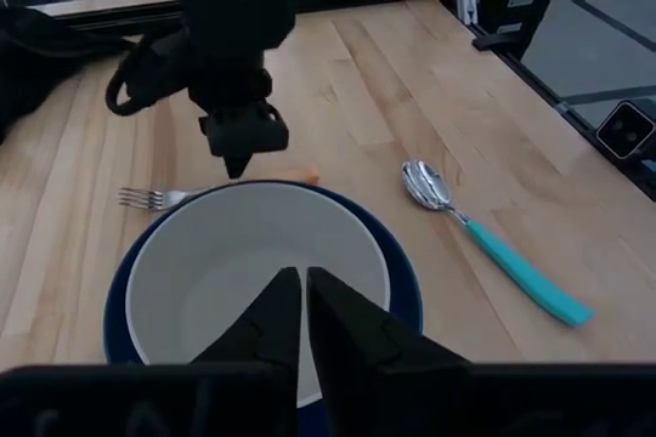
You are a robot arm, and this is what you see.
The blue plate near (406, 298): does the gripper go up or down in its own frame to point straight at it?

down

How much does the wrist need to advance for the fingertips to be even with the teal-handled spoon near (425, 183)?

roughly 26.0 centimeters

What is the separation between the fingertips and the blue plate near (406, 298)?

roughly 14.7 centimeters

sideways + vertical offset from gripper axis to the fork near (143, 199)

left: 13.6 centimeters, down: 5.5 centimeters

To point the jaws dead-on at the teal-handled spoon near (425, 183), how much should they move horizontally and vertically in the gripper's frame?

right: 13.3 centimeters, down: 3.5 centimeters

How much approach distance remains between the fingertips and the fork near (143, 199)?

roughly 27.4 centimeters

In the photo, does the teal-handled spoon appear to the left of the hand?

no

